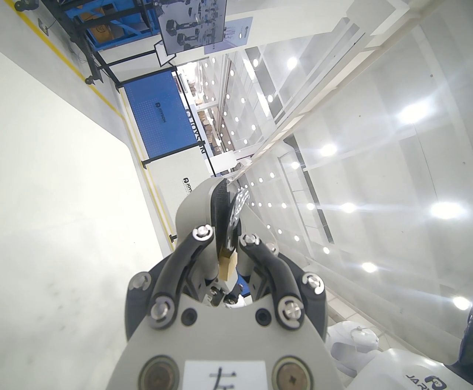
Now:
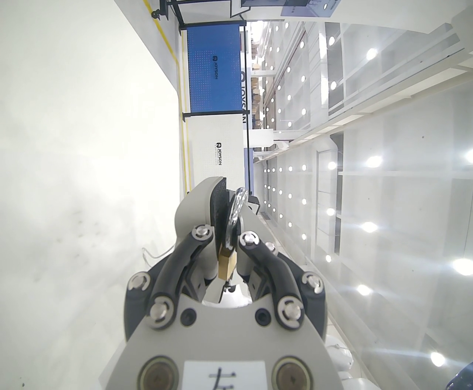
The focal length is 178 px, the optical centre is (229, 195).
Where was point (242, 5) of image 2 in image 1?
[168, 54]
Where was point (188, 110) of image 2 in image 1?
[146, 157]
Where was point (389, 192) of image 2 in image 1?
[351, 171]
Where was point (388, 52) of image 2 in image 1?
[305, 58]
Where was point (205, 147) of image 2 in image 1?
[173, 186]
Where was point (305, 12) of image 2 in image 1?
[224, 46]
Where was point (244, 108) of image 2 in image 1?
[199, 139]
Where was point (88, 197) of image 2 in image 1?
[59, 266]
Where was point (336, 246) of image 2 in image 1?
[328, 236]
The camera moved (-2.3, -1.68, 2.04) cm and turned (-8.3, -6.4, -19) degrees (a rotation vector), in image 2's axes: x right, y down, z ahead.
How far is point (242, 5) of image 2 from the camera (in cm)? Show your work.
Same point in image 1: (168, 54)
Lens distortion: too large to triangulate
Depth ≈ 186.3 cm
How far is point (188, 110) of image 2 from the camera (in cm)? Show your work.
Same point in image 1: (146, 157)
Lens distortion: small
Corrected for the turn = (146, 157) rotated by (8.3, 6.4, 19) degrees = (186, 109)
Disparity in x = 186 - 188 = -2 px, too small to triangulate
Depth ≈ 287.6 cm
